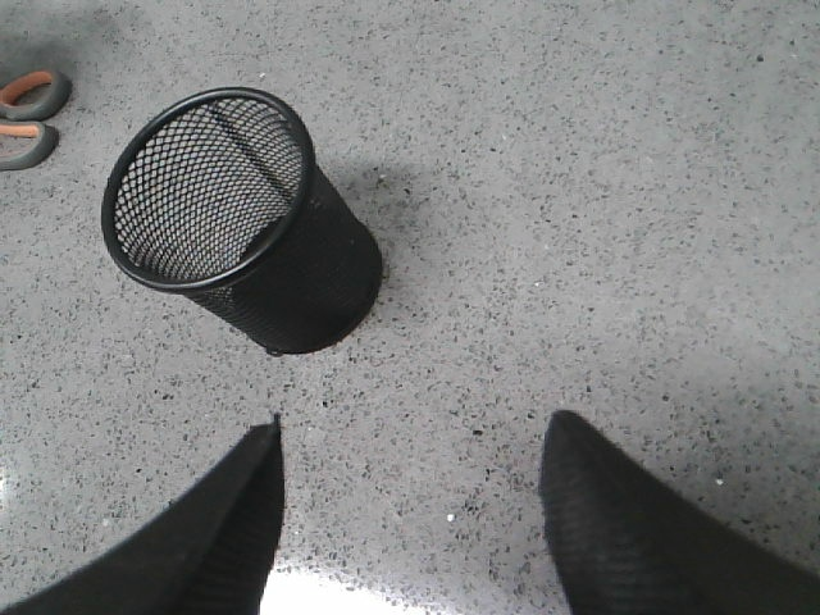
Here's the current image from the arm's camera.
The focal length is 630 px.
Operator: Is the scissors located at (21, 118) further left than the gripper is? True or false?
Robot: True.
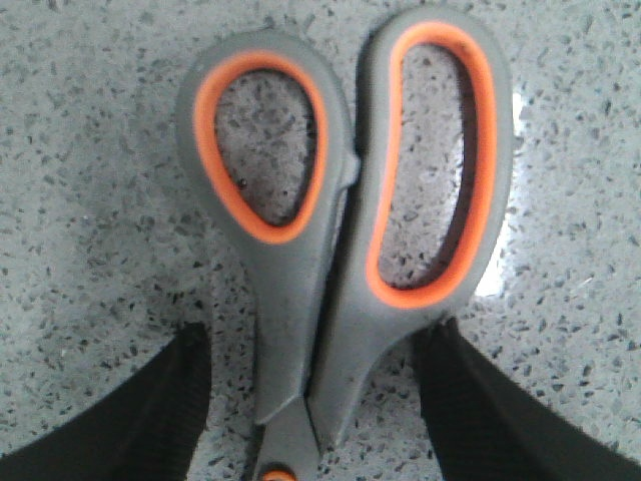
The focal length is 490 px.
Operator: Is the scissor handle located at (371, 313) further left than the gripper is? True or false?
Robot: False.
